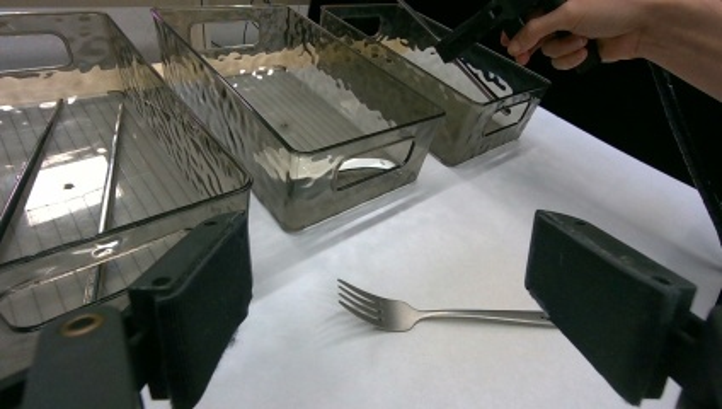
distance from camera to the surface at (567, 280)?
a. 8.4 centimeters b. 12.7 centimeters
a. 8.4 centimeters
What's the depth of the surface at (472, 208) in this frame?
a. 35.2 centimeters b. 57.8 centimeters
a. 35.2 centimeters
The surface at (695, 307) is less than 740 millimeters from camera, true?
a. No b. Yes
b. Yes
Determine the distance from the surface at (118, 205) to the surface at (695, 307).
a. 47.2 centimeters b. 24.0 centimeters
a. 47.2 centimeters
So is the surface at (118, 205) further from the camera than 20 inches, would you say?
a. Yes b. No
b. No
